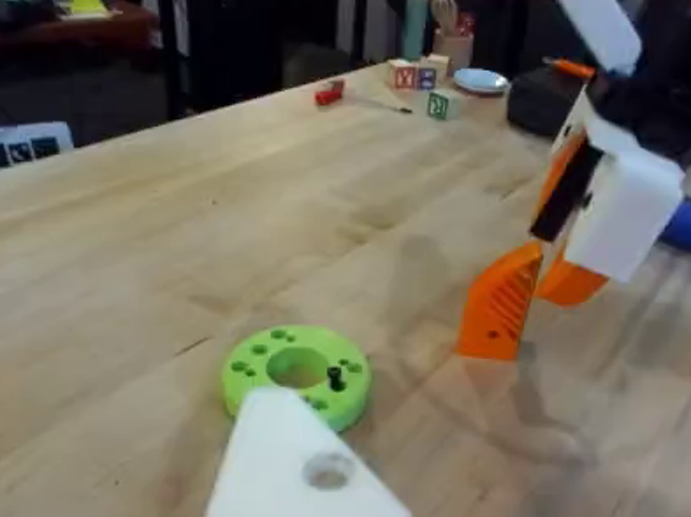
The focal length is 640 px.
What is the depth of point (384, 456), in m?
0.366
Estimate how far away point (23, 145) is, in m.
1.382
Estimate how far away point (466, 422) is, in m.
0.396
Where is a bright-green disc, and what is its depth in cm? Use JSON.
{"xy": [296, 375], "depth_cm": 40.4}
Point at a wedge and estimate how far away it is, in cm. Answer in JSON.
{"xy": [503, 301], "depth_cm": 41.9}
